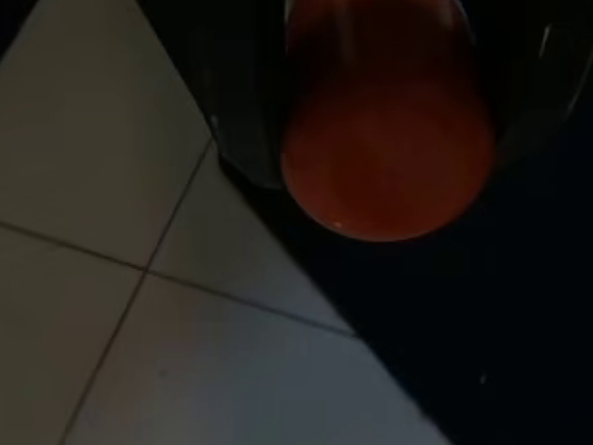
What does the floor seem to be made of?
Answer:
It seems to be made of ceramic or stone tiles.
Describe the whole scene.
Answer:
The photo is dim, with a rounded reddish-orange object near the top, between dark parts that look like a gripper's fingers. Below it is a very dark surface with a straight diagonal edge. Pale square tiles with dark lines between them fill the left side and lower part of the view.
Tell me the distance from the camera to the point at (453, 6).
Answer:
89 mm.
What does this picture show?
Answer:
It shows a rounded reddish-orange object over a dark surface, beside a pale tiled floor in dim light.
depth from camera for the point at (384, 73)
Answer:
79 mm.
